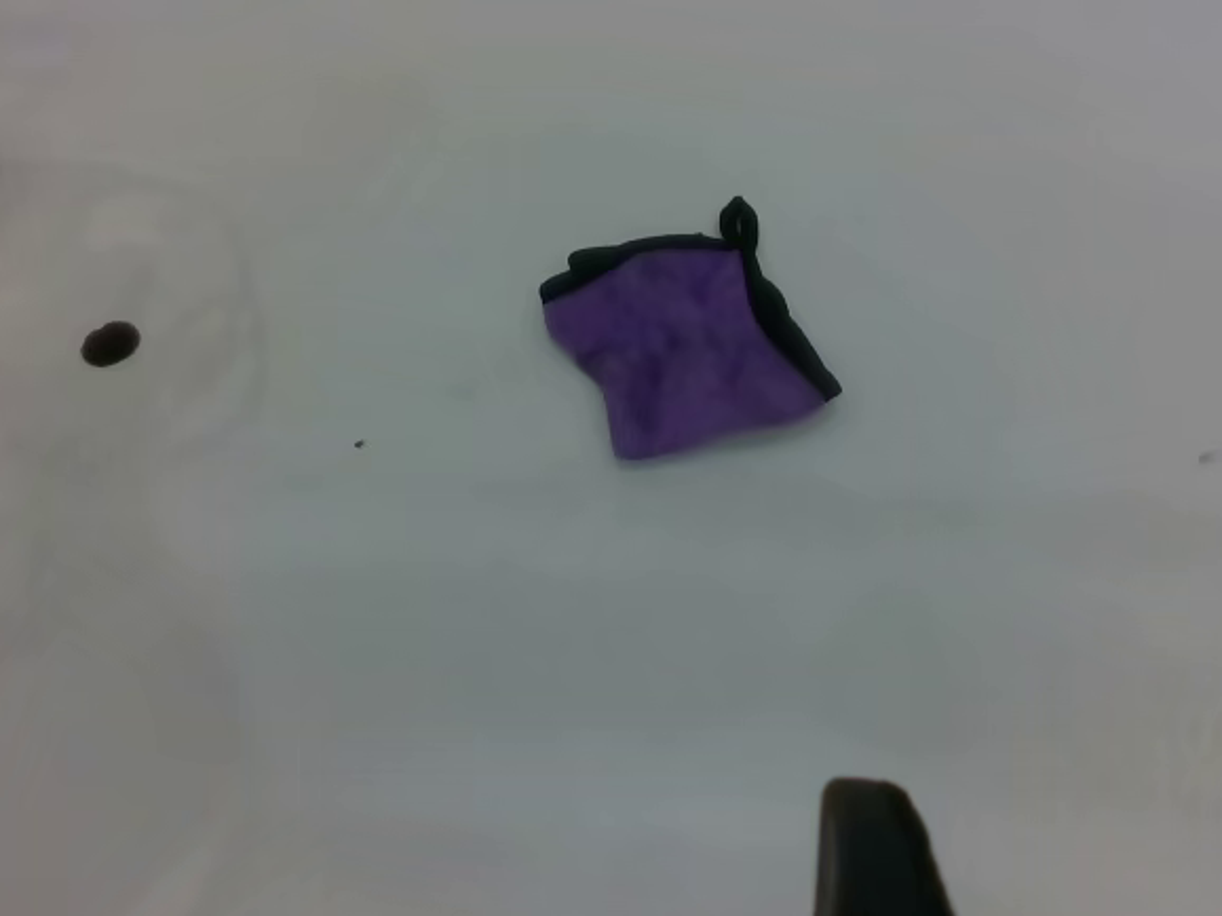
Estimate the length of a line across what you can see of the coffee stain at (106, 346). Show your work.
Actual size ≈ 2.8 cm
Edge pixels: (85, 360), (135, 329)
Size in pixels = √((135 - 85)² + (360 - 329)²) = 59 px
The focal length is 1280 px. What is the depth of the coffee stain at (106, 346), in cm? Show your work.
Depth = focal length · actual size / size in pixels = 1280 · 2.8 / 59 = 60.7 cm
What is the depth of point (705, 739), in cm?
50.0
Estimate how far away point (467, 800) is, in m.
0.495
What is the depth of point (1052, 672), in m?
0.503
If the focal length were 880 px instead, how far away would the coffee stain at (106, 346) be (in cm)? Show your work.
Depth = focal length · actual size / size in pixels = 880 · 2.8 / 59 = 41.8 cm
